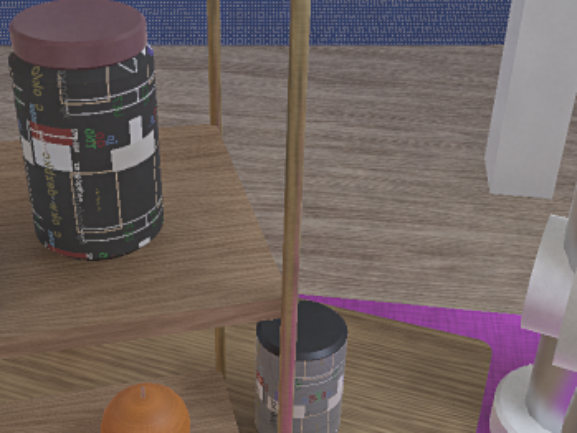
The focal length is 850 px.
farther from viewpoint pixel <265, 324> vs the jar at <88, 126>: Pixel <265, 324>.
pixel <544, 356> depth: 0.674 m.
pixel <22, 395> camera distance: 0.762 m.
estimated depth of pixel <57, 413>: 0.726 m.
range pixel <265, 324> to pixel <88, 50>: 0.321 m.
